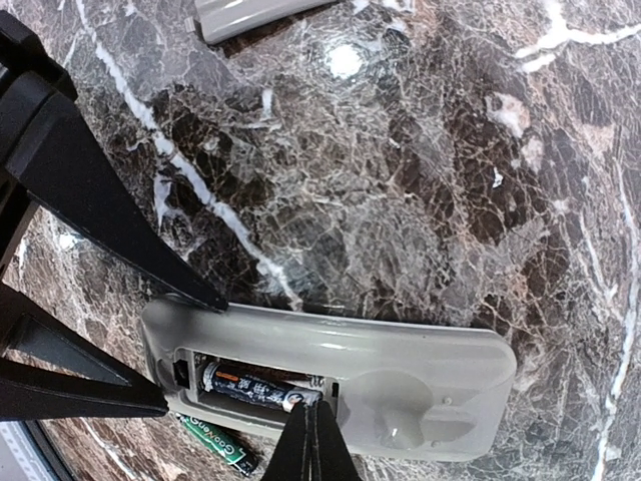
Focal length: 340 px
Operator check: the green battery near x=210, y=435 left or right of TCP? Left
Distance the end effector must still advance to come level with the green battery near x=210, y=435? Roughly 1.6 centimeters
